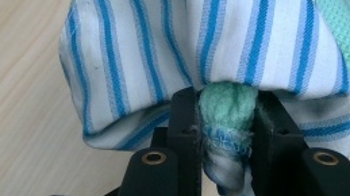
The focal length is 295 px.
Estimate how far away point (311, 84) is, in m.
0.083
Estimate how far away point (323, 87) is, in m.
0.084
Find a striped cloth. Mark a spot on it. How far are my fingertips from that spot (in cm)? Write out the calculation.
Where the fingertips would meet: at (221, 112), depth ~ 11.4 cm
Striped cloth: at (200, 18), depth ~ 8.3 cm
Ahead = object depth - fingertip depth = 8.3 - 11.4 = -3.1 cm
Right of the fingertips ~ -0.8 cm
Down from the fingertips ~ -2.9 cm
Distance = sqrt(ahead**2 + right**2 + down**2) = sqrt((-3.1)**2 + (-0.8)**2 + (-2.9)**2) = 4.3 cm
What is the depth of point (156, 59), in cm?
10.1
